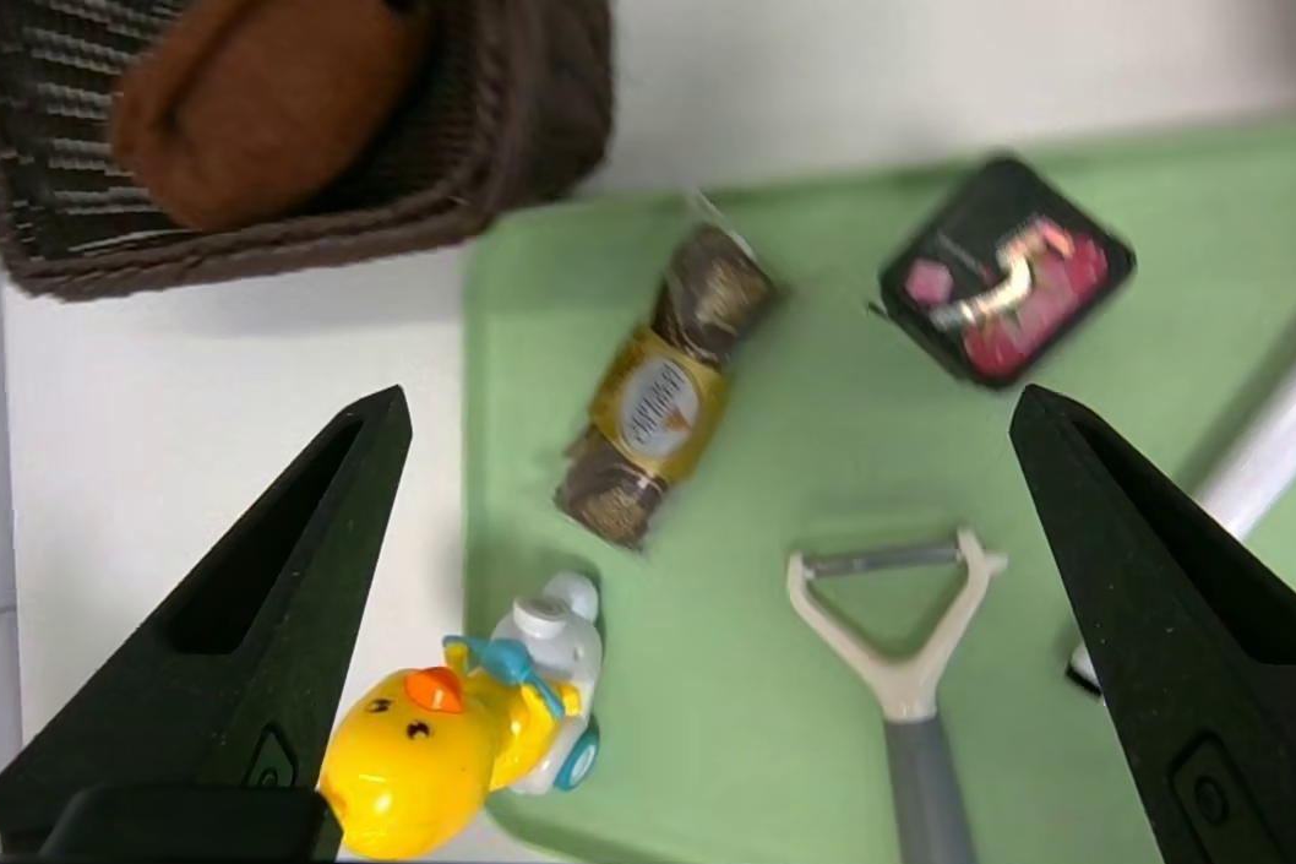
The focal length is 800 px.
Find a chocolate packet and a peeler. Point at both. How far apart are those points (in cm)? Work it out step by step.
Chocolate packet: pixel (658, 406), depth ≈ 27.0 cm
Peeler: pixel (903, 678), depth ≈ 25.8 cm
Difference in the image plane ≈ 11.9 cm
Depth difference = 27.0 − 25.8 = 1.2 cm
Distance = √(difference in the image plane² + depth difference²) = √(11.9² + 1.2²) = 12.0 cm
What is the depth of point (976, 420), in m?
0.257
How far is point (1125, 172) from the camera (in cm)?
23.6
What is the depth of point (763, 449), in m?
0.291
